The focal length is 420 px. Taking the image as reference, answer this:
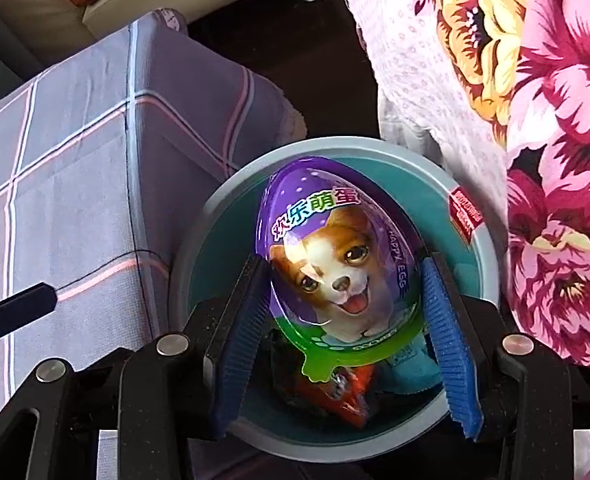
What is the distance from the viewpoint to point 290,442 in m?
0.247

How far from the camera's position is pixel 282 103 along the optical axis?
1.773 ft

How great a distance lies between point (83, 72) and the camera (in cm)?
39.9

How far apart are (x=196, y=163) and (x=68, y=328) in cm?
18.9

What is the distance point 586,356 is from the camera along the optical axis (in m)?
0.169

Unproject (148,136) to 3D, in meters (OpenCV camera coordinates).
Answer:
(-0.121, -0.079, 0.323)

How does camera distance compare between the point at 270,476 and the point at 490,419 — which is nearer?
the point at 490,419

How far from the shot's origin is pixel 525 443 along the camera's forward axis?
0.177 ft

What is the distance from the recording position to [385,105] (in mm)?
403

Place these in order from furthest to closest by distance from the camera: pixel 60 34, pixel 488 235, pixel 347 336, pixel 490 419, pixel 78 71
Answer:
1. pixel 60 34
2. pixel 78 71
3. pixel 488 235
4. pixel 347 336
5. pixel 490 419

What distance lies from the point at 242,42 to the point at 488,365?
1.195 meters

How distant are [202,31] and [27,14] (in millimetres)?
517

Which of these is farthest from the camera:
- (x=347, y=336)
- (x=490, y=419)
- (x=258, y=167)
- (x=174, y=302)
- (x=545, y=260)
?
(x=258, y=167)

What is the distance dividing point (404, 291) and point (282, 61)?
3.417 ft

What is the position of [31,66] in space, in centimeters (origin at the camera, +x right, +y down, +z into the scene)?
(-69.9, -40.2, 87.0)

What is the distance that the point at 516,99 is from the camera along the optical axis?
16.6 centimetres

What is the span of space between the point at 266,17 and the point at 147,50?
2.879 ft

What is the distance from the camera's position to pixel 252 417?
27.5 centimetres

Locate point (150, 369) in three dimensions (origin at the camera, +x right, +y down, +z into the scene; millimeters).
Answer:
(-28, 26, 76)

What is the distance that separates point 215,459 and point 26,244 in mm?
238

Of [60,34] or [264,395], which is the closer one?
[264,395]

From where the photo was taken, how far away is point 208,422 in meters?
0.071

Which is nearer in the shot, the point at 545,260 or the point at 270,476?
the point at 545,260
